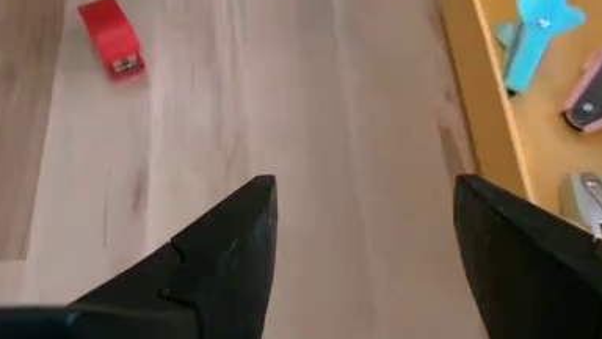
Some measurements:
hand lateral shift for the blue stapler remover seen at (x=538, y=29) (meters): 0.089 to the right
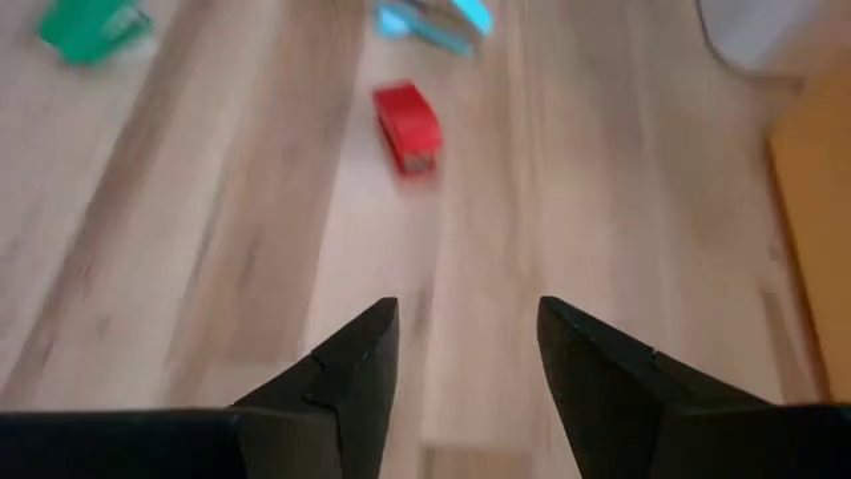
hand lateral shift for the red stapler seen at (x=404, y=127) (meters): 0.022 to the left
